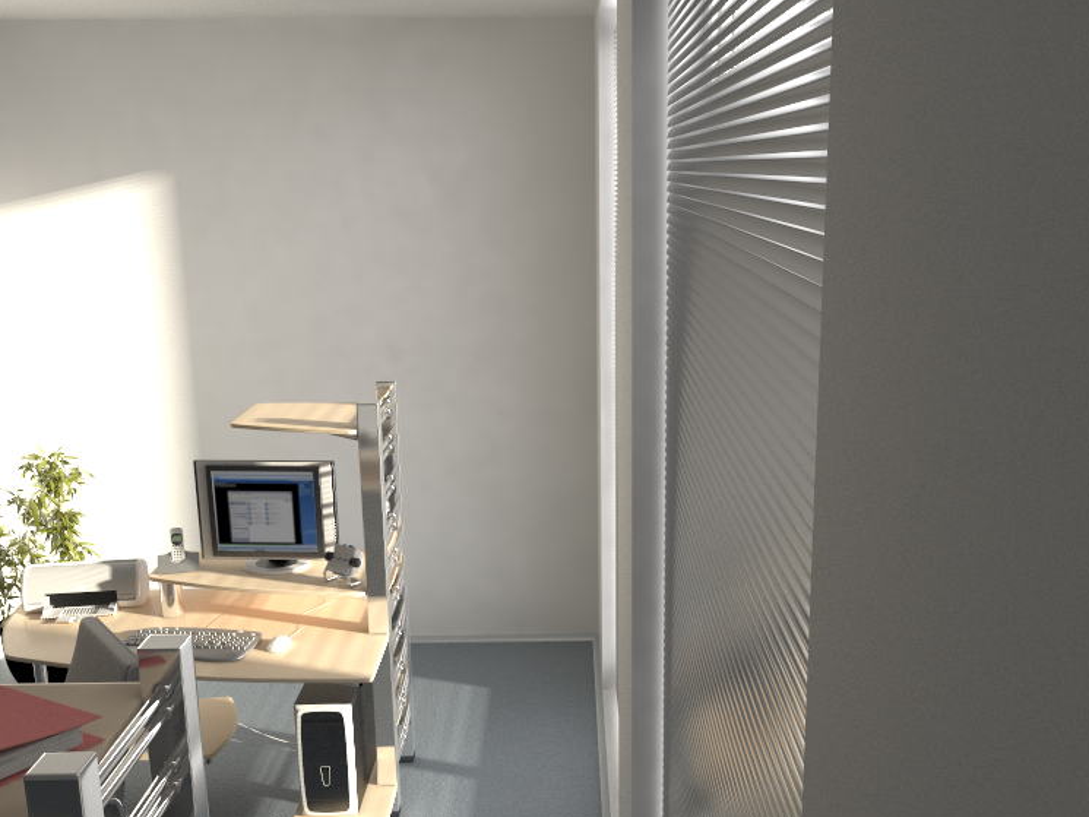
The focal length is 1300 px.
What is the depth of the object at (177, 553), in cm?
485.5
